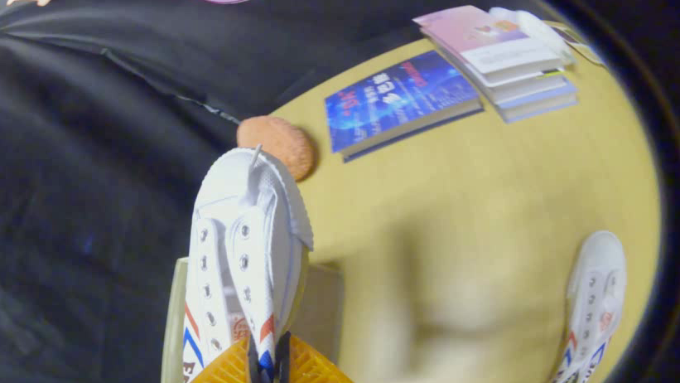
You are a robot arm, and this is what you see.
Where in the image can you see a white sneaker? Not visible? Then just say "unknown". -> (243, 259)
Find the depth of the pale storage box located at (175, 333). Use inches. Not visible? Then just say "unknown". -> 11.2 in.
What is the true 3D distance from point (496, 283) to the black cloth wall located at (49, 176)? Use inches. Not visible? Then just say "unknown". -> Roughly 32.8 in.
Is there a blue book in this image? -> Yes
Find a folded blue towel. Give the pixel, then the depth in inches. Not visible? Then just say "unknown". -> unknown
